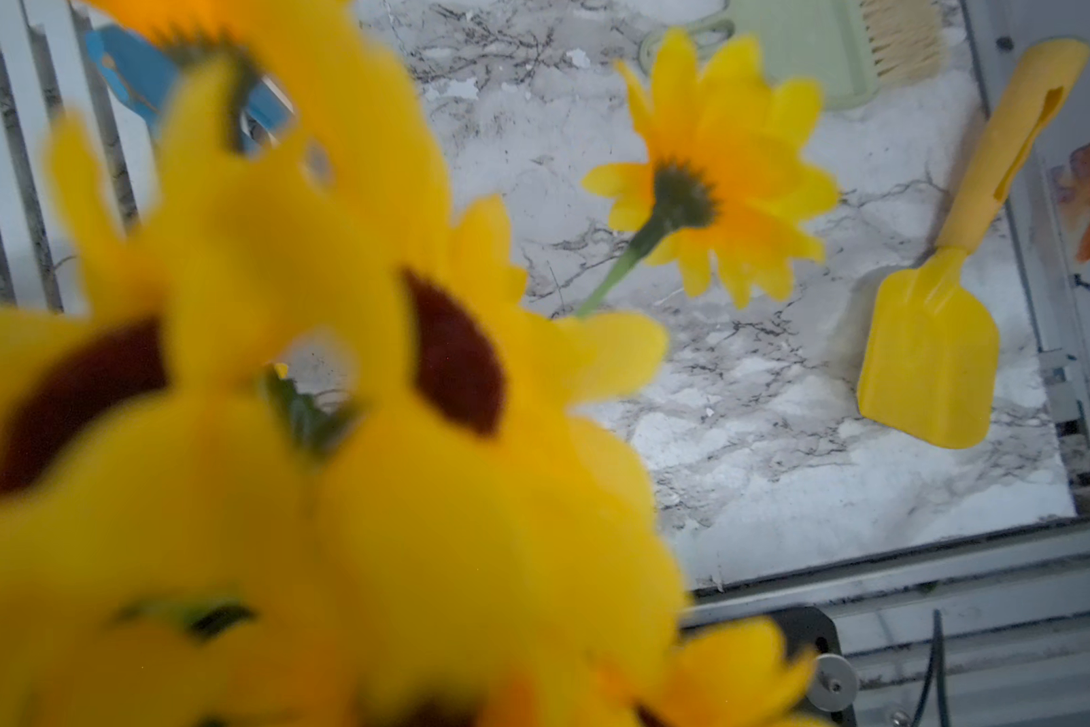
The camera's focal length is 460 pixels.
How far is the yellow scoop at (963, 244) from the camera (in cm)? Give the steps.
True size ≈ 17.9 cm
Edge pixels: (912, 435), (1006, 88)
Size in pixels = √((1006 - 912)² + (435 - 88)²) = 360 px
Depth = focal length × true size / size in pixels = 460 × 17.9 / 360 = 22.9 cm
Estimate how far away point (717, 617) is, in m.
0.268
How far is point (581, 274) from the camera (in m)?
0.277
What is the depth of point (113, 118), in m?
0.285
